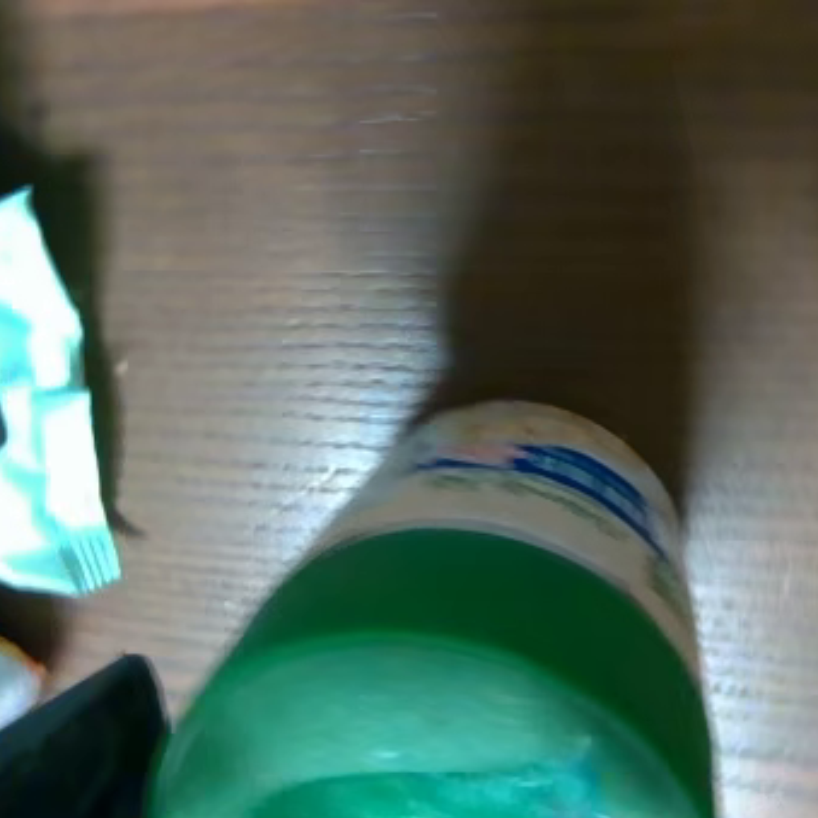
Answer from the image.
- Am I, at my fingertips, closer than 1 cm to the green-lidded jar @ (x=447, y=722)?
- No
